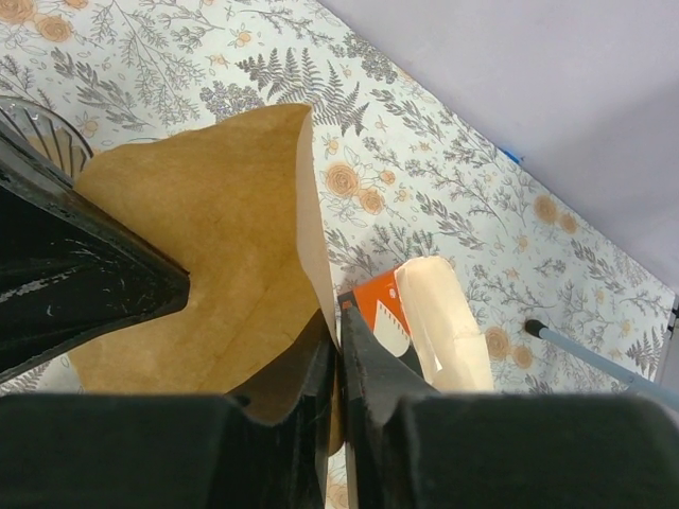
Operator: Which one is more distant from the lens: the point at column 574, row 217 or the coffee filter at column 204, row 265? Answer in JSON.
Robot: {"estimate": "point at column 574, row 217"}
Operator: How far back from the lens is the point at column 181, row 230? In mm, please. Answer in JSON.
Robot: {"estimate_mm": 136}
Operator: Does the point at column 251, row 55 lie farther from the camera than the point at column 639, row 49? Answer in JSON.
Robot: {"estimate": true}
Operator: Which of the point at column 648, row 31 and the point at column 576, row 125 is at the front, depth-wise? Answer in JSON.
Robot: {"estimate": "point at column 648, row 31"}
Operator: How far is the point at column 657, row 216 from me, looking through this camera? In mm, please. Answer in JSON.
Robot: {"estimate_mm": 583}
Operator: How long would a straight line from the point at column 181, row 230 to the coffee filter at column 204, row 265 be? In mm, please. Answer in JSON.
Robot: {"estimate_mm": 15}
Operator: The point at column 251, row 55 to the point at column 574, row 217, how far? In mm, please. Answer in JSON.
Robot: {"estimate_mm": 470}
